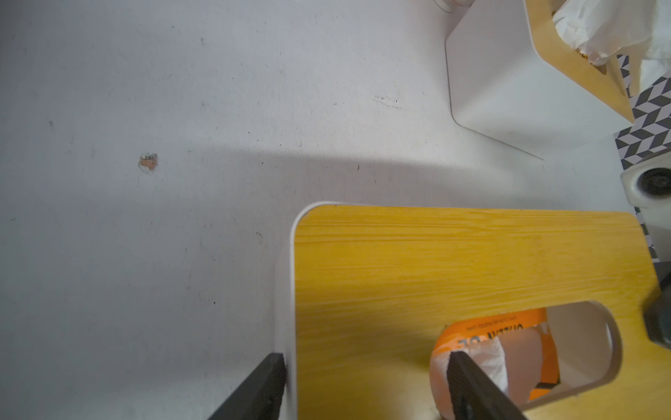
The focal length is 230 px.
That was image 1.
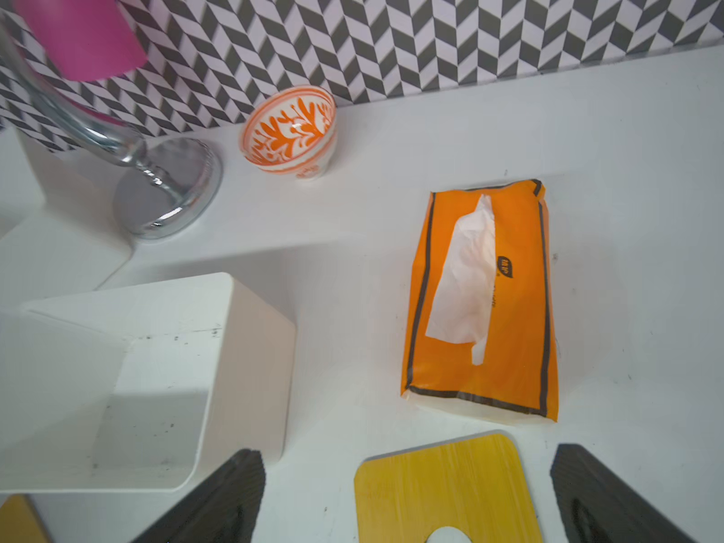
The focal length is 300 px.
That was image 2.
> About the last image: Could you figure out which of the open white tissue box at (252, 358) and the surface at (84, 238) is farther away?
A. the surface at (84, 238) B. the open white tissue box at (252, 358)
A.
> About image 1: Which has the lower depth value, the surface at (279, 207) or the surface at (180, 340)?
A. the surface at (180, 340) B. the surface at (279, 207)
A.
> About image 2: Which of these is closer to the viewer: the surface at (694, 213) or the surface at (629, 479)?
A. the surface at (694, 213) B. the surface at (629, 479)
B.
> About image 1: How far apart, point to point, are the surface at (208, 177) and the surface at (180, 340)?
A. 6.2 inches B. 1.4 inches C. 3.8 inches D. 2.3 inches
C.
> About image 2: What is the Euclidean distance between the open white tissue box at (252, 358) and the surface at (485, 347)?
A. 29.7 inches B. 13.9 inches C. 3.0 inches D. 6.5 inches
D.
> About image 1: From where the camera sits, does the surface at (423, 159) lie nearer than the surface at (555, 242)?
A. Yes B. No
B.
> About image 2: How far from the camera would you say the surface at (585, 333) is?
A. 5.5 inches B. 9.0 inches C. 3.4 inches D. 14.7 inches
B.
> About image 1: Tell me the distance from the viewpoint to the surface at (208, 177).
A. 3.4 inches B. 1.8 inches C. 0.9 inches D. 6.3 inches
D.
